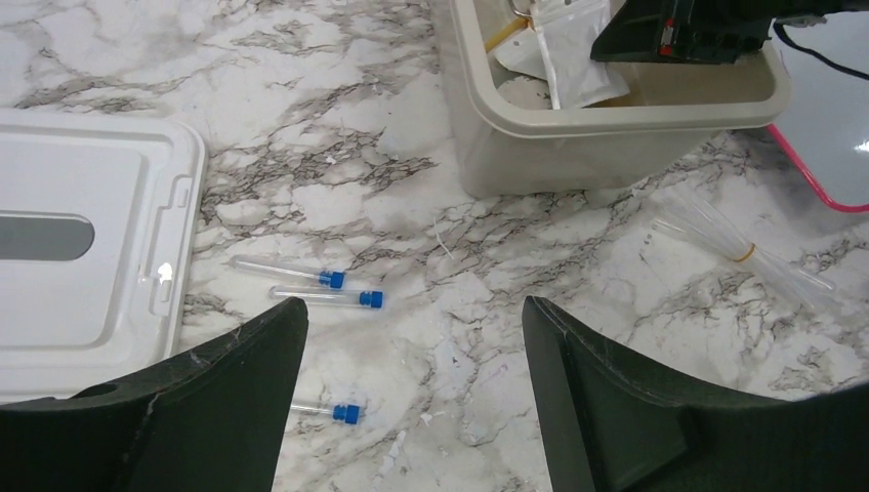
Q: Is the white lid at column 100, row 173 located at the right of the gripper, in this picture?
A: no
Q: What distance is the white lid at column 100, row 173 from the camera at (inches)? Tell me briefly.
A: 13.0 inches.
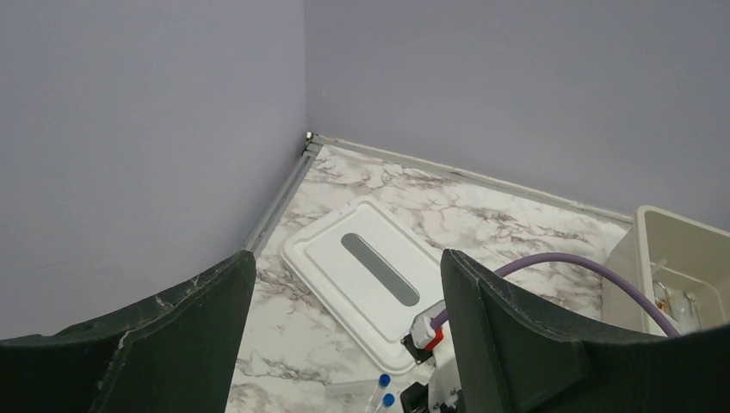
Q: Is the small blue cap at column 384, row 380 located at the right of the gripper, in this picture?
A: yes
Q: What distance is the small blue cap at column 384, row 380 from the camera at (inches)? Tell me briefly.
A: 17.1 inches.
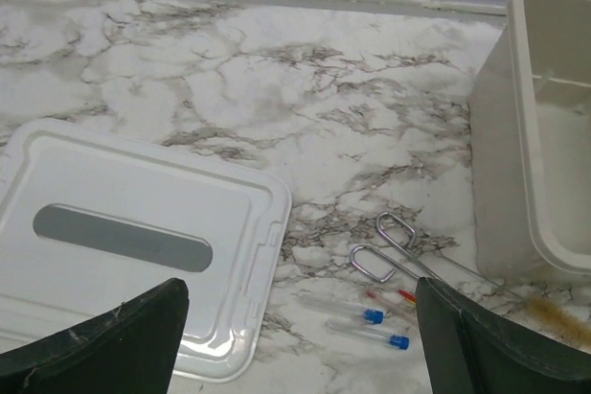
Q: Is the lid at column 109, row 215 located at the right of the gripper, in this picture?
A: no
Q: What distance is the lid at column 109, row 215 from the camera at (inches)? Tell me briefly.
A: 15.8 inches.
